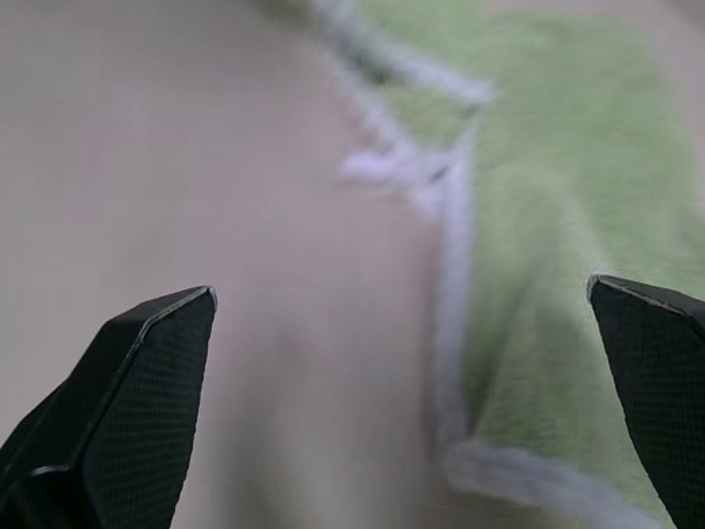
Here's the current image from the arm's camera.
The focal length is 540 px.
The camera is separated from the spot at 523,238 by 17.9 cm.
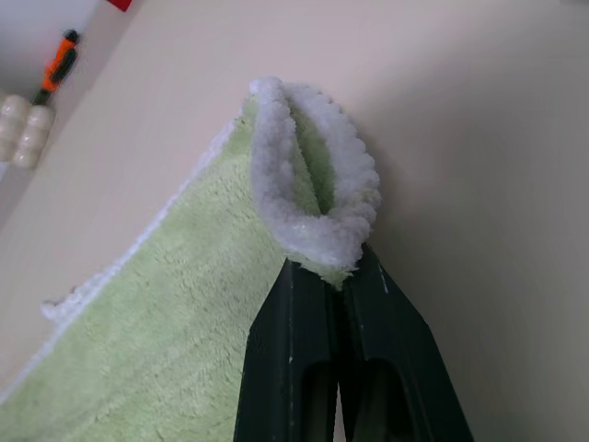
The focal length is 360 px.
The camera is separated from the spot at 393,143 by 9.5 cm.
